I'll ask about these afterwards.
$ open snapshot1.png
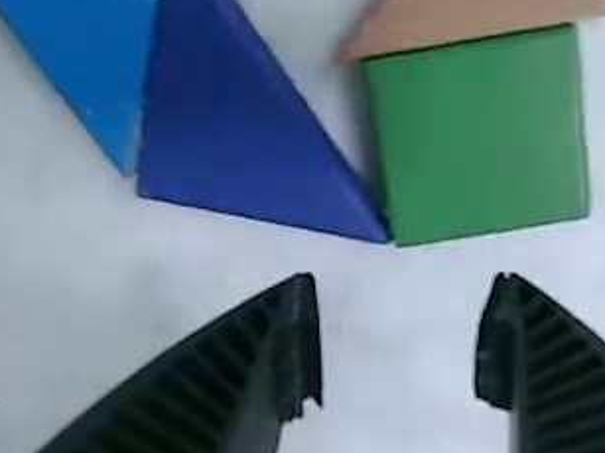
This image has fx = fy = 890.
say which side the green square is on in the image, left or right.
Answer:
right
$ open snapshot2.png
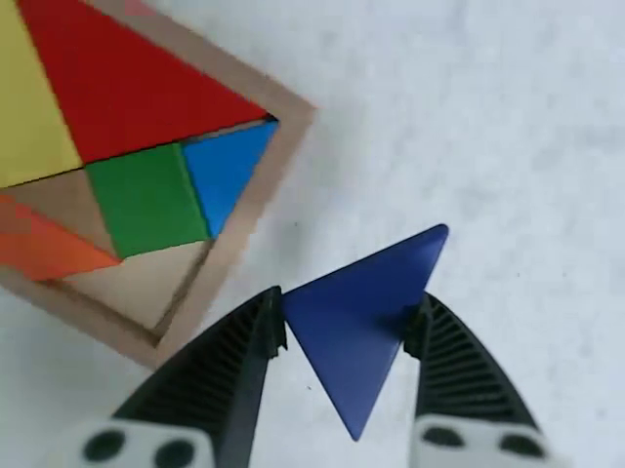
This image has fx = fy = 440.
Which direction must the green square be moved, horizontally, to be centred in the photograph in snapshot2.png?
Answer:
right
